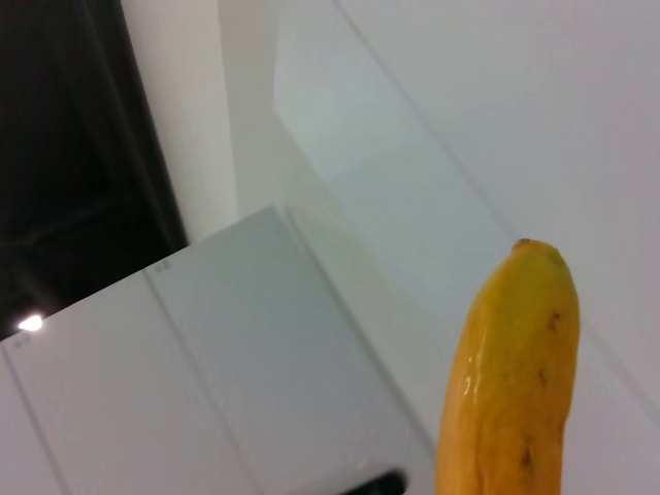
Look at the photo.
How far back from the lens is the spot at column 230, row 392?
That's 43.7 inches.
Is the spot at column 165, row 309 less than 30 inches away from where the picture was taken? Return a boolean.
false
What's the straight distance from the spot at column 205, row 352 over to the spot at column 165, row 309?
Somewhere around 4.3 inches.
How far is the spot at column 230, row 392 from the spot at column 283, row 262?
I'd say 10.0 inches.
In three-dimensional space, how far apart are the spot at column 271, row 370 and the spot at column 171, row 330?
Just about 7.8 inches.
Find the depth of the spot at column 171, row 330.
Roughly 44.9 inches from the viewpoint.
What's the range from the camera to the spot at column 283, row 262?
The spot at column 283, row 262 sits about 46.5 inches away.
